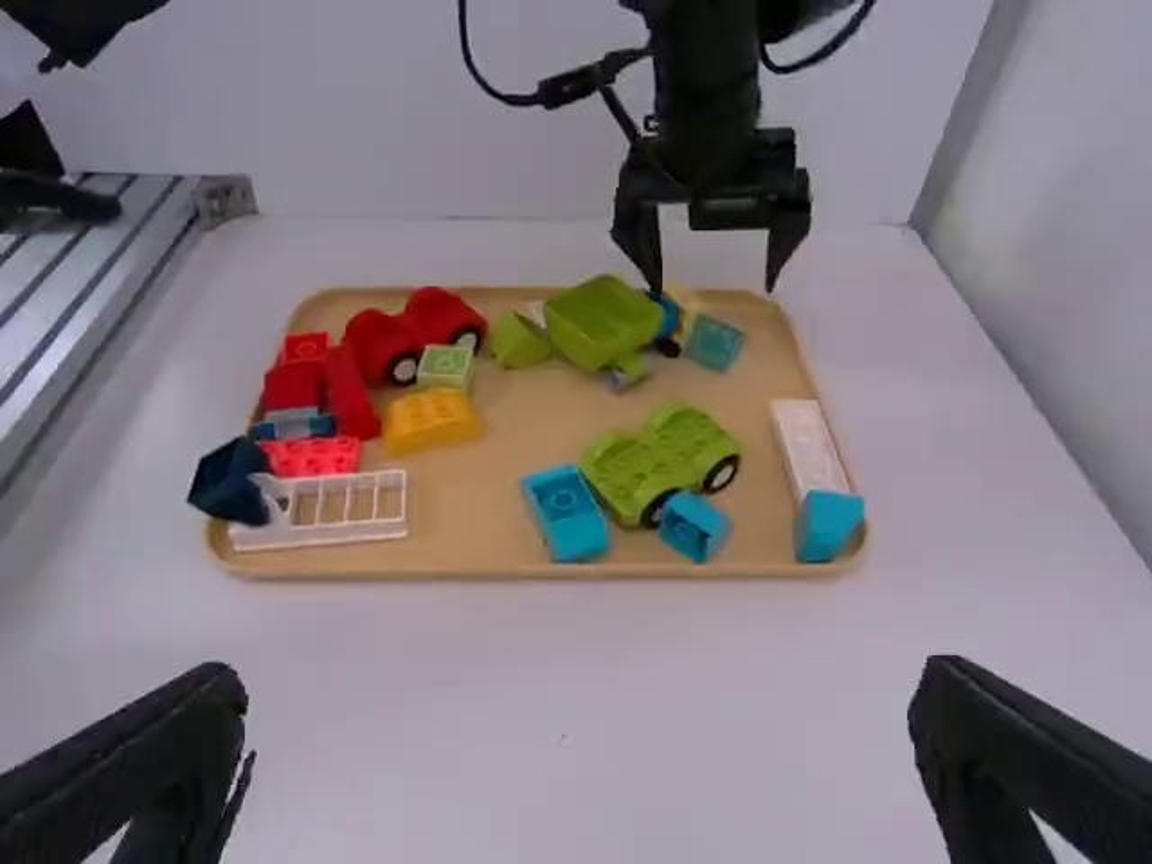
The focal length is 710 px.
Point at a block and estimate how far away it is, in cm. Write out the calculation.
Position in the image: (693, 526)
Opposite edges: (665, 507), (722, 545)
Size in pixels = sqrt((722 - 665)^2 + (545 - 507)^2) = 69 px
Actual size: about 3.7 cm
Distance = focal length * actual size / size in pixels = 710 * 3.7 / 69 = 38.1 cm
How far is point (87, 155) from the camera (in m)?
0.613
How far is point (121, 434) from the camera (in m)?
0.455
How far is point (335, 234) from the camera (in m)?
0.638
